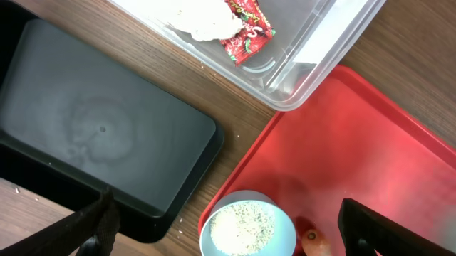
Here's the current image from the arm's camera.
nearest to tool tip (the red wrapper vs the black tray at pixel (x=98, y=131)) ... The red wrapper
gripper tip distance to the bowl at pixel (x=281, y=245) ... 10 inches
lateral correction for the red tray at pixel (x=345, y=148) ... Right
